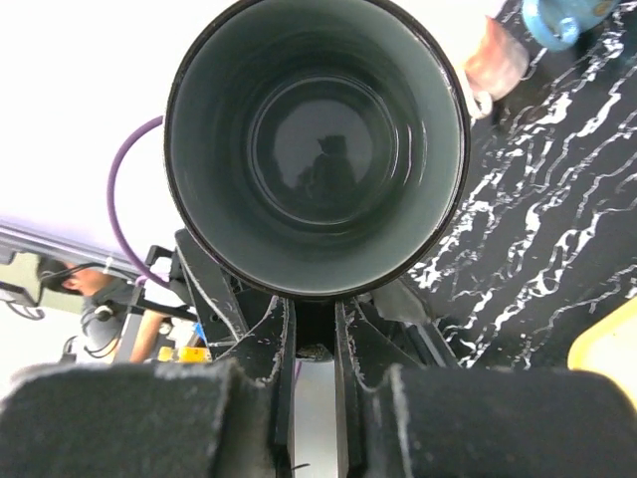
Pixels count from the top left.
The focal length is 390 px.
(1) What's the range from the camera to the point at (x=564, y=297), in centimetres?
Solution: Somewhere near 38.1 cm.
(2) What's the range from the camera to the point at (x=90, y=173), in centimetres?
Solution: Somewhere near 65.3 cm.
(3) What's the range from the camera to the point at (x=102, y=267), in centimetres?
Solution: Somewhere near 73.3 cm.
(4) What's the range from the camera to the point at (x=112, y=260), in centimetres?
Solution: Somewhere near 73.7 cm.
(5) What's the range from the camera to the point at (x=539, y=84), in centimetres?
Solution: Somewhere near 49.5 cm.
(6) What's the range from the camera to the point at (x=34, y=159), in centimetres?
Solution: Somewhere near 62.2 cm.
